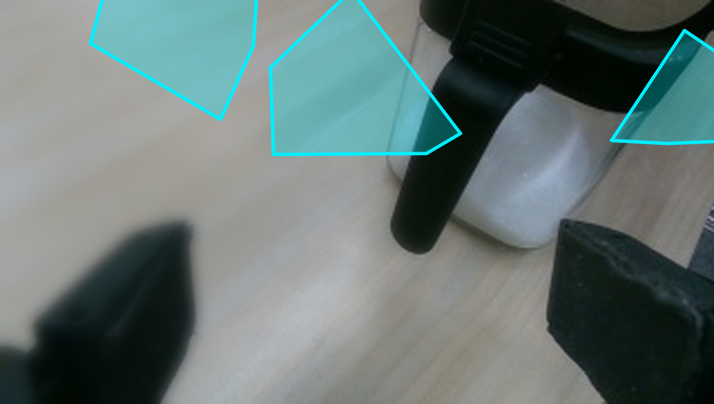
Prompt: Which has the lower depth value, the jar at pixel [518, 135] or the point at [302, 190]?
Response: The jar at pixel [518, 135].

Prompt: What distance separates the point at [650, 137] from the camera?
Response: 24.1 centimeters.

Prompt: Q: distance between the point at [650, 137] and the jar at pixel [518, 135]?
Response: 12.8 centimeters.

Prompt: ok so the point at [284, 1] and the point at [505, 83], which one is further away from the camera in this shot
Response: The point at [284, 1].

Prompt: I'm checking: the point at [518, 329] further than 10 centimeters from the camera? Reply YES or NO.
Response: YES.

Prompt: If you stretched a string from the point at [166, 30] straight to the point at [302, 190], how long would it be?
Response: 12.6 centimeters.

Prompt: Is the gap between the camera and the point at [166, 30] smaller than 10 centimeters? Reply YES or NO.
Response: NO.

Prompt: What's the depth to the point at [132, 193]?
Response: 17.5 centimeters.

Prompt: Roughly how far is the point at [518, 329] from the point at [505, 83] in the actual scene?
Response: 8.5 centimeters.

